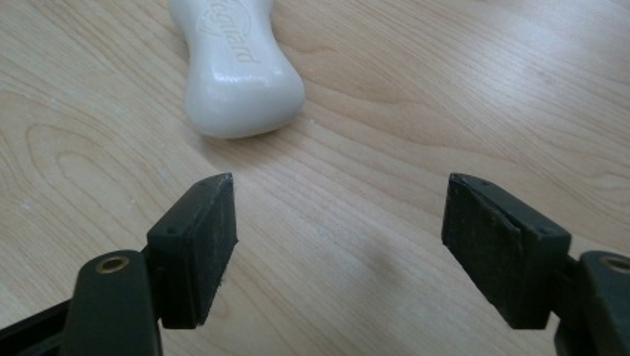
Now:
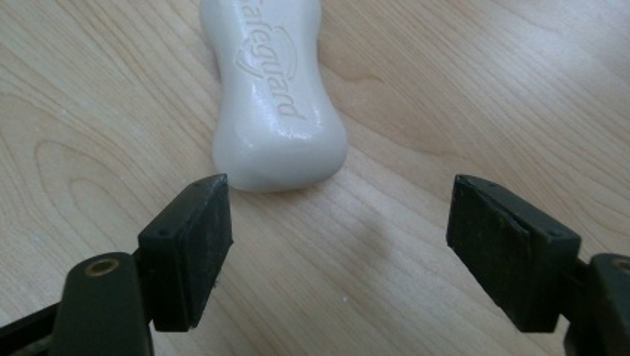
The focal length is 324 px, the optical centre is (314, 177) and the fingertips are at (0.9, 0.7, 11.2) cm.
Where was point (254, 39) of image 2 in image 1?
[213, 10]
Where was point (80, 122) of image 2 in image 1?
[68, 107]
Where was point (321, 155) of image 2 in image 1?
[279, 93]
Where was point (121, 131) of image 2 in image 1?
[104, 110]
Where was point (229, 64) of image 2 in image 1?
[193, 31]
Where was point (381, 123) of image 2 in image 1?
[337, 82]
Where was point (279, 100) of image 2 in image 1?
[237, 51]
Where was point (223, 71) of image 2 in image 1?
[189, 39]
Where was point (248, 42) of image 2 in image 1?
[208, 12]
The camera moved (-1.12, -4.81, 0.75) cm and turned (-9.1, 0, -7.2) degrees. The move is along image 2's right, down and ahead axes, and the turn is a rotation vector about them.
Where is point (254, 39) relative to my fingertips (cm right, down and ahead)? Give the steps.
Same point in image 1: (213, 10)
Lens distortion: small
Corrected for the turn = (213, 10) rotated by (9.1, 0, 7.2) degrees = (230, -75)
Disparity in y = -75 − 39 = -114 px
Pixels from centre = -75 − 177 = -252 px
Depth = (focal length × move down − pixels from centre × move ahead) / disparity = (324 × (-4.81) − (-252) × 0.75) / (-114) = (-1558.44 − (-189)) / (-114) = -1369.44 / (-114) = 12.0 cm
Right of the camera = (x − centre x) × depth / focal length = (254 − 314) × 12.0 / 324 = -2.2 cm
Down from the camera = (y − centre y) × depth / focal length = (39 − 177) × 12.0 / 324 = -5.1 cm
From the fingertips = (right, down, depth) − fingertips = (-2.2, -5.1, 12.0) − (0.9, 0.7, 11.2) = (-3.1, -5.8, 0.8) cm
Between the fingers? no
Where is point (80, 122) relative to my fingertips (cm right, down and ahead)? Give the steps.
Same point in image 1: (68, 107)
Lens distortion: small
Corrected for the turn = (68, 107) rotated by (9.1, 0, 7.2) degrees = (69, 18)
Disparity in y = 18 − 122 = -104 px
Pixels from centre = 18 − 177 = -159 px
Depth = (focal length × move down − pixels from centre × move ahead) / disparity = (324 × (-4.81) − (-159) × 0.75) / (-104) = (-1558.44 − (-119.25)) / (-104) = -1439.19 / (-104) = 13.8 cm
Right of the camera = (x − centre x) × depth / focal length = (80 − 314) × 13.8 / 324 = -10.0 cm
Down from the camera = (y − centre y) × depth / focal length = (122 − 177) × 13.8 / 324 = -2.3 cm
From the fingertips = (right, down, depth) − fingertips = (-10.0, -2.3, 13.8) − (0.9, 0.7, 11.2) = (-10.9, -3.0, 2.6) cm
Between the fingers? no
